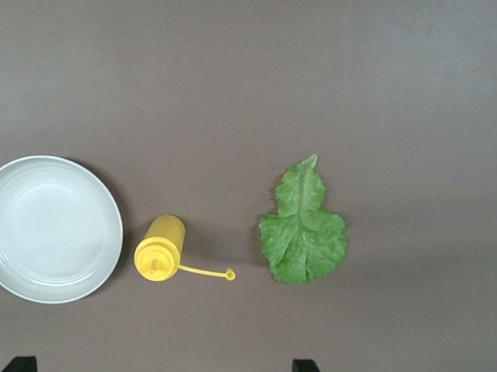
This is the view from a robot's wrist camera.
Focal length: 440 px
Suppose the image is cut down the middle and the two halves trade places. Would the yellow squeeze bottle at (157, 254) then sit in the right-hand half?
Yes
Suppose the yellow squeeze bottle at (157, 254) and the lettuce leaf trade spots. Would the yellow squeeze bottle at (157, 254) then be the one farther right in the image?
Yes
